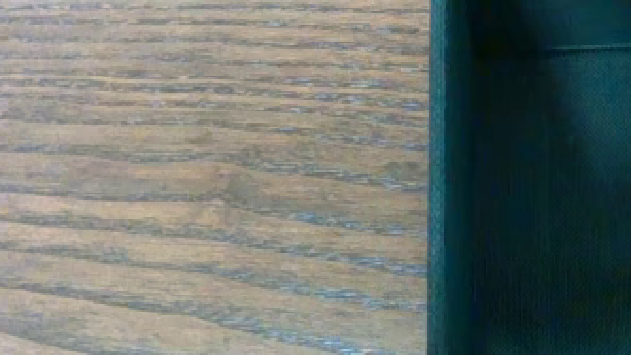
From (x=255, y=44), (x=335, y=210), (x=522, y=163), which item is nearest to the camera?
(x=522, y=163)

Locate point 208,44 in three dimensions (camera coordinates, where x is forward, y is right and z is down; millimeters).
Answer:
(196, -30, -39)

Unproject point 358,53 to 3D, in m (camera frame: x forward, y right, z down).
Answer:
(0.179, 0.013, -0.035)

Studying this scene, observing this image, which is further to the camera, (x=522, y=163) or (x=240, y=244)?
(x=240, y=244)

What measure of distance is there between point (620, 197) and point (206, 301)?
11.3 cm

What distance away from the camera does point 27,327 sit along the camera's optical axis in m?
0.192

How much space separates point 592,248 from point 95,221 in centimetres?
14.0

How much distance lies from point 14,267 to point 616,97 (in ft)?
0.580

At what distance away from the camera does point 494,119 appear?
0.152 metres

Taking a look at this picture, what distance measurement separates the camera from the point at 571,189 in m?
0.142

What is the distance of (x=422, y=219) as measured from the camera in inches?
6.34

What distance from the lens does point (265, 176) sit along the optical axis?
0.588 feet

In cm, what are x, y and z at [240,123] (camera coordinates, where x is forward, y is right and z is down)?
(18.6, -2.0, -1.5)

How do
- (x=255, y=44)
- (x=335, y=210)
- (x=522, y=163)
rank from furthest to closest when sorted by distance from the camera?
1. (x=255, y=44)
2. (x=335, y=210)
3. (x=522, y=163)

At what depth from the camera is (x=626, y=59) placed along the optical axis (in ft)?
0.470

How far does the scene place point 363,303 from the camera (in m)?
0.161

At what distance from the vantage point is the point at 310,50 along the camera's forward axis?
18.4 centimetres

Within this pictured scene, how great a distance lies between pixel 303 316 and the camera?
0.166m

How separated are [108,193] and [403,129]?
8.9cm

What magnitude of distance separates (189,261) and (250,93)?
0.167 feet

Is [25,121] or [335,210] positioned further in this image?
[25,121]
